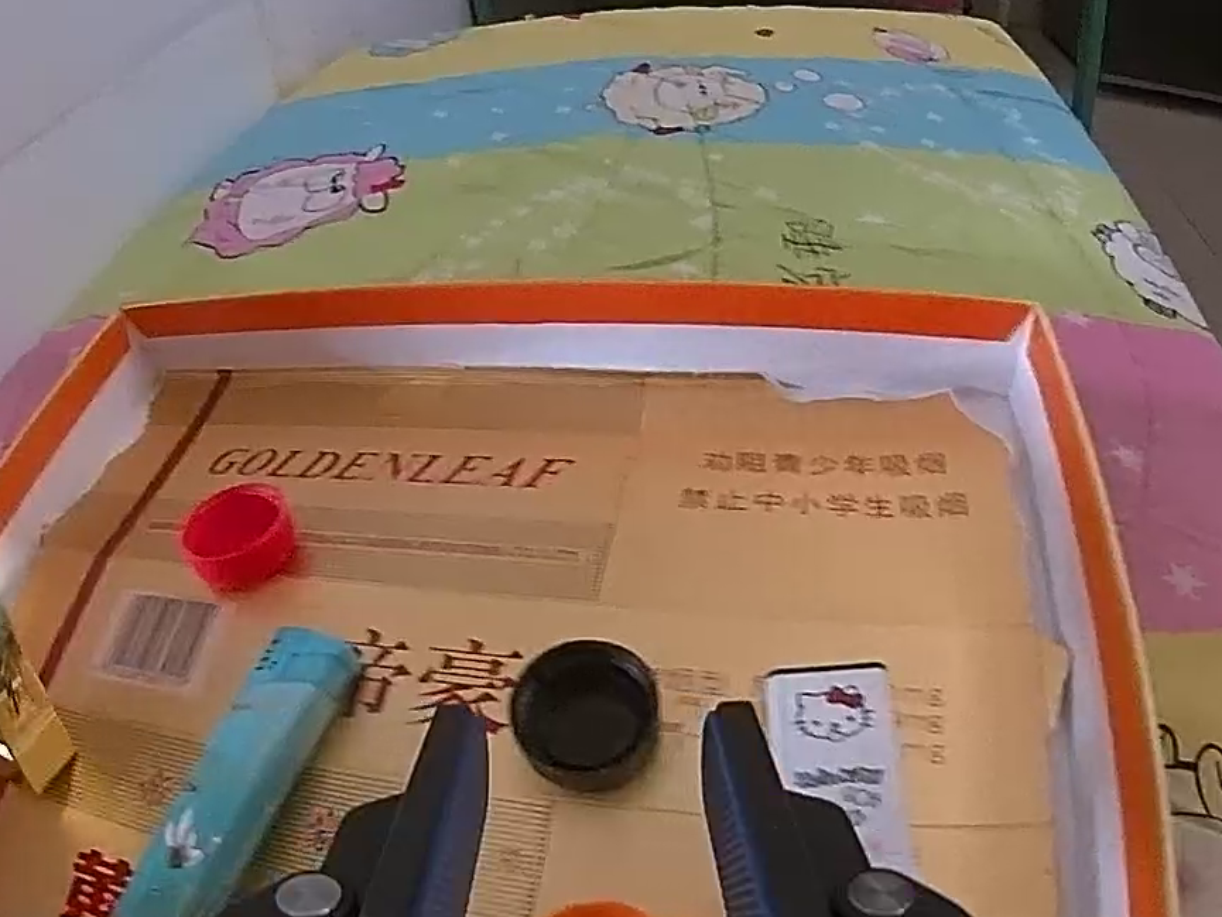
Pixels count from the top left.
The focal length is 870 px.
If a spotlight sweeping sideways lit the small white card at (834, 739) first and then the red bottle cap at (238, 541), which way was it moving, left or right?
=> left
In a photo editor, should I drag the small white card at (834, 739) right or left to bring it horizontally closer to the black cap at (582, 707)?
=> left
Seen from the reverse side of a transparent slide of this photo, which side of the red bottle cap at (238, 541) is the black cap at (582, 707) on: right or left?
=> left
